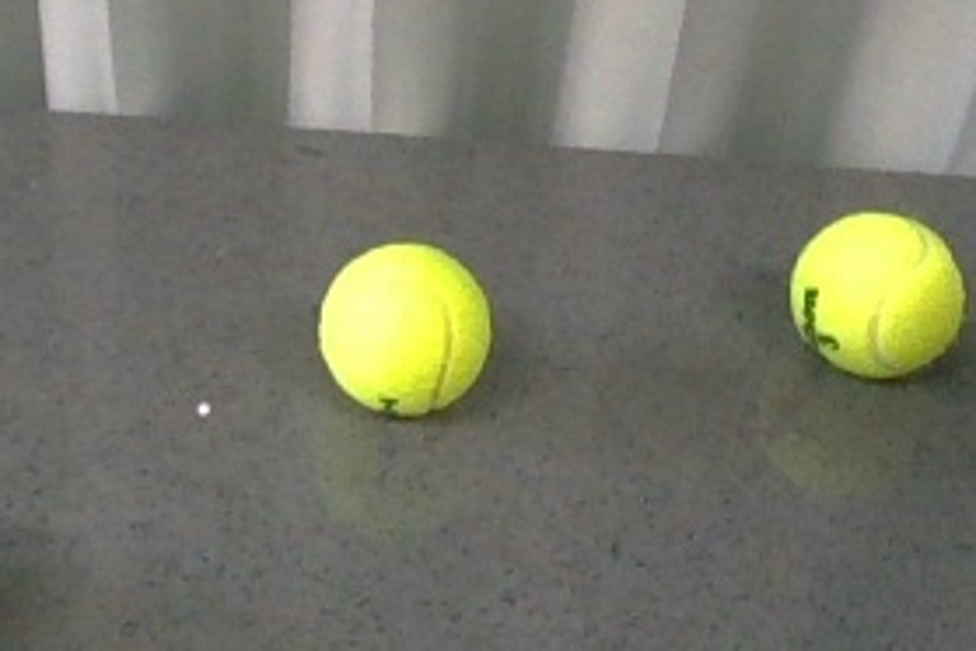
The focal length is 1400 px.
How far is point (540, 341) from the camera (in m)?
0.611
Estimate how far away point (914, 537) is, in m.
0.517
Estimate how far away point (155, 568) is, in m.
0.482
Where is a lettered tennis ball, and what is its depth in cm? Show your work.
Position in the image: (872, 278)
Endpoints: (792, 295), (963, 295)
Size in pixels = 963 - 792 = 171 px
Actual size ~ 6.7 cm
Distance from the camera = focal length * actual size / size in pixels = 1400 * 6.7 / 171 = 54.9 cm
